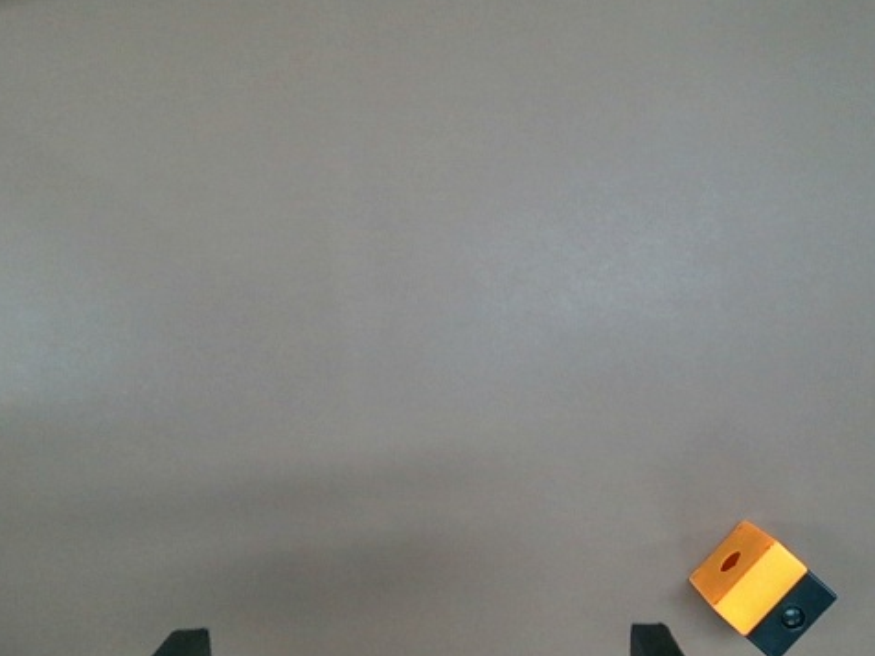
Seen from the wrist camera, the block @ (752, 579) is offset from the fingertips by 0.23 meters right.
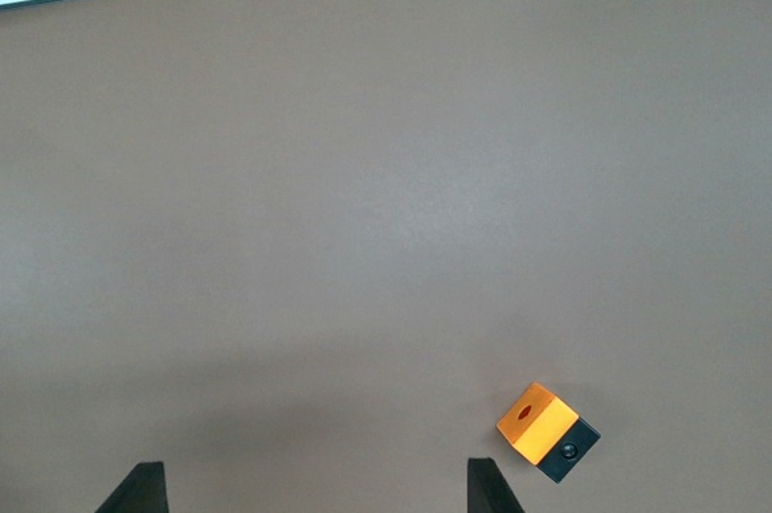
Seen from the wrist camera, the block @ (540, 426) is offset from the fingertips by 0.21 meters right.
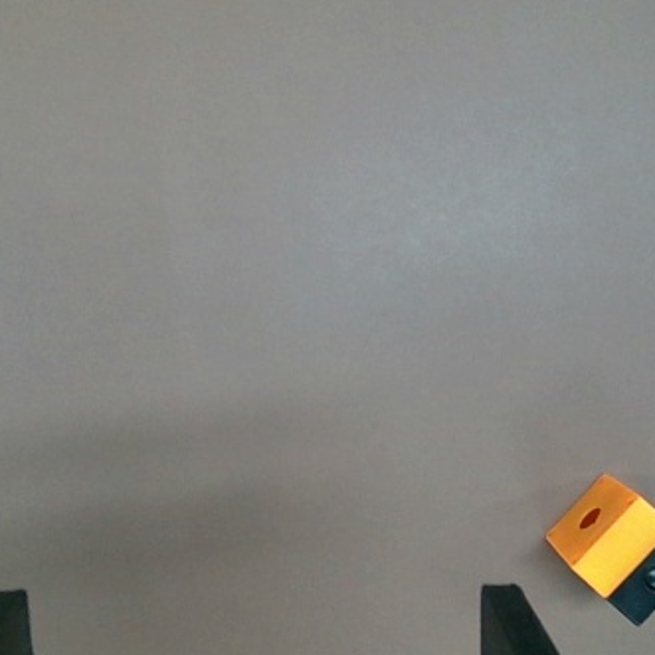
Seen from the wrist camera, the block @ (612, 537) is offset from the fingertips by 0.23 meters right.
